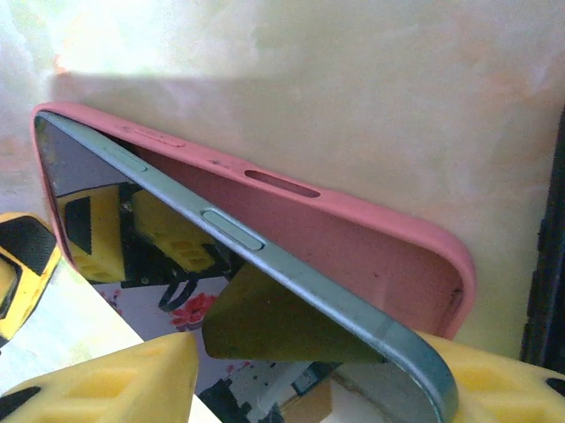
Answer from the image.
<question>What is the distance between the camera and the pink phone case at (353, 238)?</question>
<answer>Approximately 8.9 centimeters.</answer>
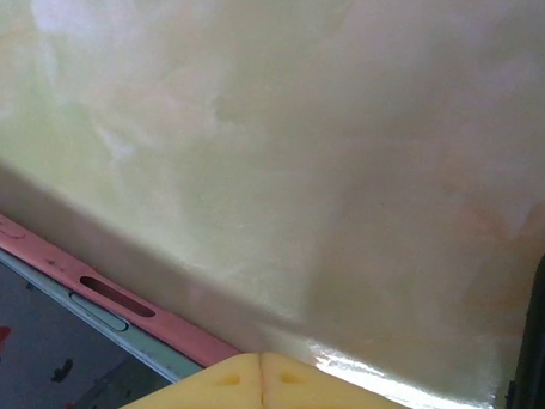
<question>What is the distance between the camera and the point at (116, 19)?</question>
<answer>Approximately 10.3 centimeters.</answer>
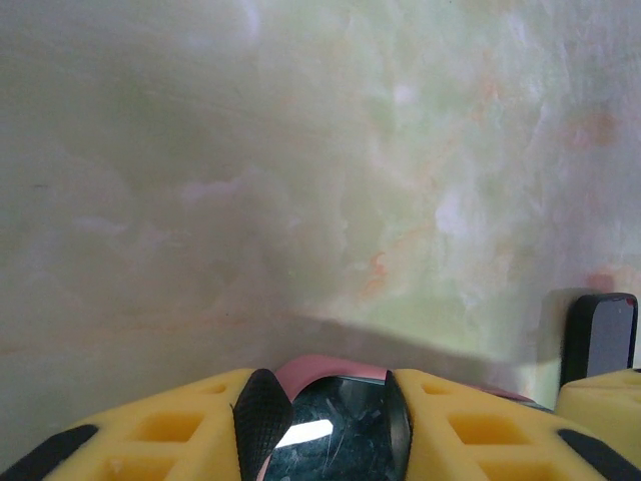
<question>What is the distance between the camera and the phone at (332, 426)?</question>
<answer>Approximately 10.1 centimeters.</answer>
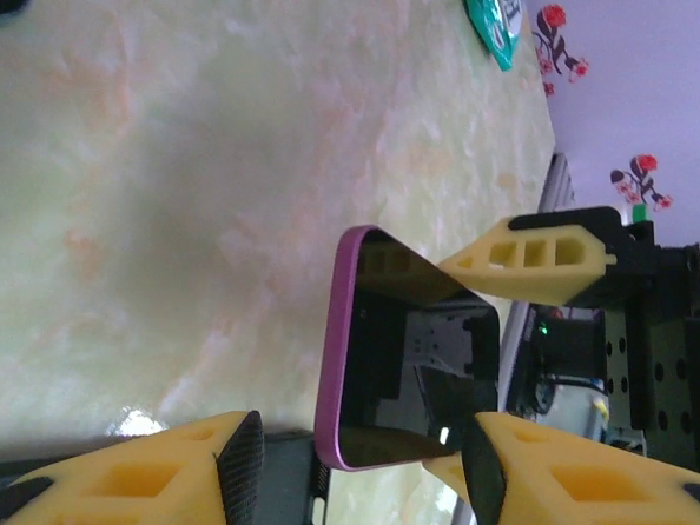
<question>What is the distance between the camera and the phone at (405, 366)?</question>
<answer>Approximately 15.3 centimeters.</answer>
